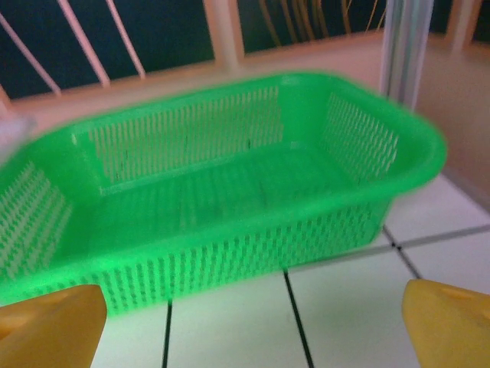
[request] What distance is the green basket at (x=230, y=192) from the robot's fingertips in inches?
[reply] Distance from the fingertips to the green basket at (x=230, y=192): 10.4 in.
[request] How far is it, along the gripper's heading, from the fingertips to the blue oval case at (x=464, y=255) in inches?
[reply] I don't see any blue oval case in this image.
